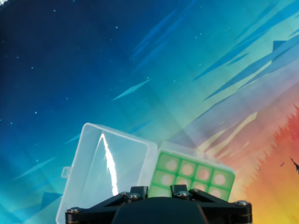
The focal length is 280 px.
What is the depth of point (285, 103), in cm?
43.1
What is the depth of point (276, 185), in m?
0.434
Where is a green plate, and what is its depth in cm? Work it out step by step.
Position in the image: (193, 176)
Opposite edges: (154, 171), (230, 190)
Size in pixels = √((230 - 154)² + (190 - 171)²) = 78 px
True size ≈ 8.3 cm
Distance from the camera = focal length · true size / size in pixels = 280 · 8.3 / 78 = 29.8 cm
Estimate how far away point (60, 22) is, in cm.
42.9
